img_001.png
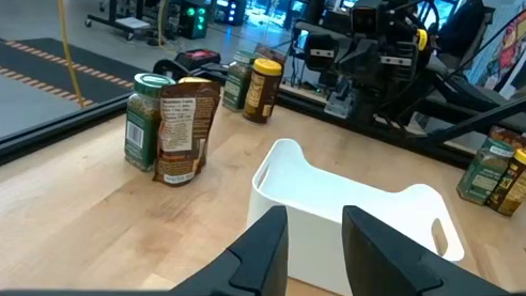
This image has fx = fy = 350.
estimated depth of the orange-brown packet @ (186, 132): 39.5 cm
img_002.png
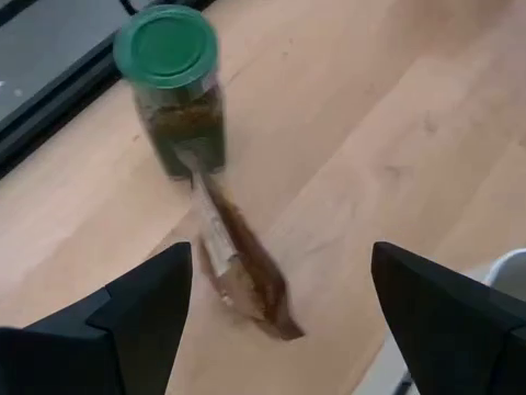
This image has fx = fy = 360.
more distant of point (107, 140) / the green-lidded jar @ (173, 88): Point (107, 140)
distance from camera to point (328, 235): 24.0 cm
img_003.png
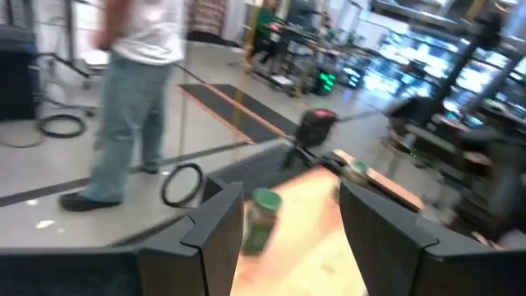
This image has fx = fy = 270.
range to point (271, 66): 455.8 cm
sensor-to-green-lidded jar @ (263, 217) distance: 38.6 cm
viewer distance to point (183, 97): 298.8 cm
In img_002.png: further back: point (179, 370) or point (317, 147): Point (317, 147)
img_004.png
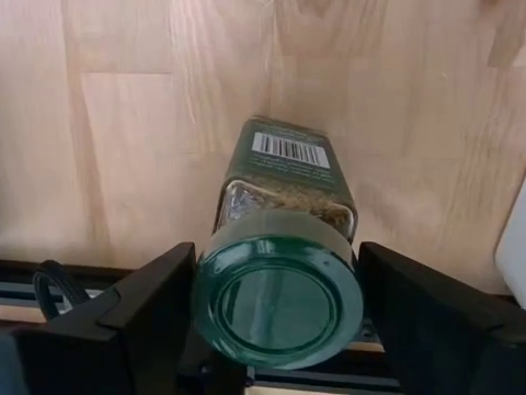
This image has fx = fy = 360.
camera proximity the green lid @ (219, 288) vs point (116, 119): The green lid @ (219, 288)
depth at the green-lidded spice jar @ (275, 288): 8.5 cm
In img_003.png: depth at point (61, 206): 133.0 cm
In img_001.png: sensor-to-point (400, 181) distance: 57.3 cm
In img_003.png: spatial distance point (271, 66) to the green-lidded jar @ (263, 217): 444.5 cm
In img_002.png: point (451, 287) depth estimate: 7.5 cm
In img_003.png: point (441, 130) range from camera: 91.9 cm
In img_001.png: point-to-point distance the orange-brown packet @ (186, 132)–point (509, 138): 53.4 cm
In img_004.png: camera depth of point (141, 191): 19.4 cm
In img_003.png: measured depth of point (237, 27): 472.4 cm
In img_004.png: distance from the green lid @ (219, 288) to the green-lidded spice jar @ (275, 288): 1.3 cm
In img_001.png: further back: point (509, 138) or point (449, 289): Point (509, 138)
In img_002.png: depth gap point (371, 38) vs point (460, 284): 21.8 cm
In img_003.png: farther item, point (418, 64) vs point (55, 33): Point (418, 64)
